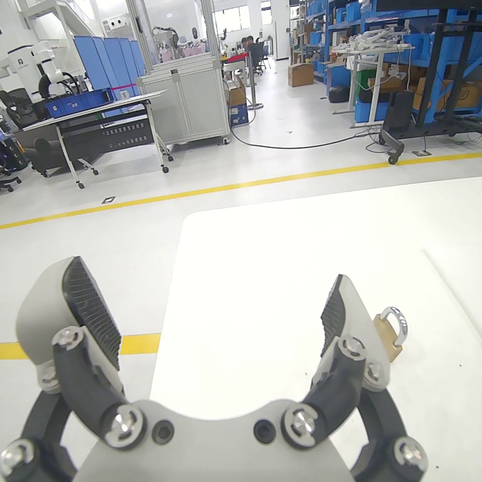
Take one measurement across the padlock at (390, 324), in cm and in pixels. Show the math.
Physical span ≈ 4.4 cm
Endpoints: (384, 309), (401, 349)
Span in the image = √((401 − 384)² + (349 − 309)²) = 43 px
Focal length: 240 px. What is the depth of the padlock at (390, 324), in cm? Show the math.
Distance = focal length × physical span / span in the image = 240 × 4.4 / 43 = 24.6 cm
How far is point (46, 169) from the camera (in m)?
3.351
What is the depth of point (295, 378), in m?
0.265
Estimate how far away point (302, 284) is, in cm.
35.4
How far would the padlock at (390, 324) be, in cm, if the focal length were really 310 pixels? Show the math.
Distance = focal length × physical span / span in the image = 310 × 4.4 / 43 = 31.7 cm
